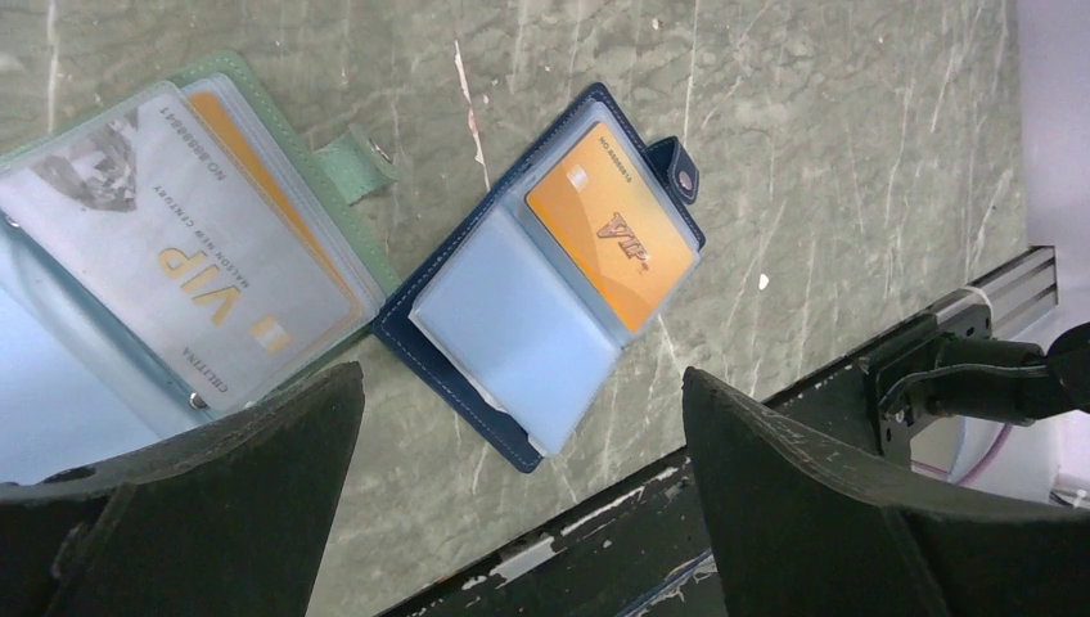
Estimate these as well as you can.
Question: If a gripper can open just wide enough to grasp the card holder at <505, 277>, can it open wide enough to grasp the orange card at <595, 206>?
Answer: yes

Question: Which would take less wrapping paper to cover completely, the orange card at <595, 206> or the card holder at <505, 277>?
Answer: the orange card

